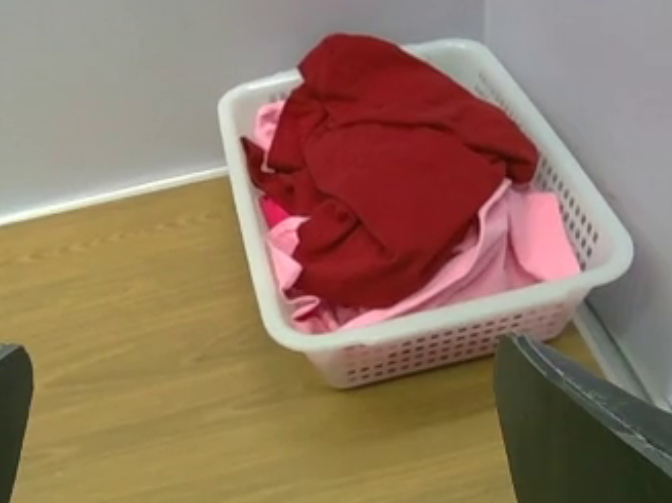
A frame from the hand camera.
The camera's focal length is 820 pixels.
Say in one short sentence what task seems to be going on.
The gripper seems to be handling laundry, either picking clothes from a basket or putting them into it.

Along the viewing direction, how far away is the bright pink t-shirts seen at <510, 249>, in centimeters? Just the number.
59.2

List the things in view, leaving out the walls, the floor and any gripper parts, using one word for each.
basket, clothes

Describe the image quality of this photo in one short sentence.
The photo is evenly lit but slightly soft and low in detail.

